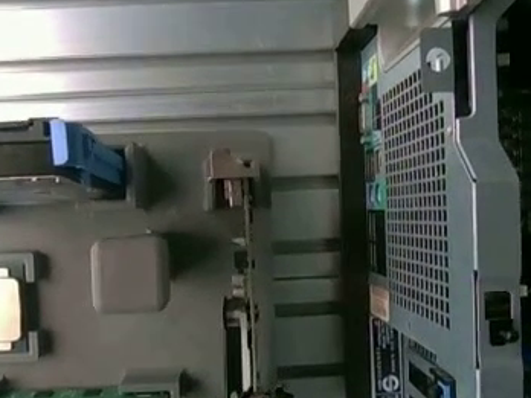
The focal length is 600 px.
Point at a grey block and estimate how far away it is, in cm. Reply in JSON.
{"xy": [130, 264], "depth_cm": 23.2}
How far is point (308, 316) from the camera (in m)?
0.382
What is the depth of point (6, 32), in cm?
37.1
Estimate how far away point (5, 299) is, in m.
0.353
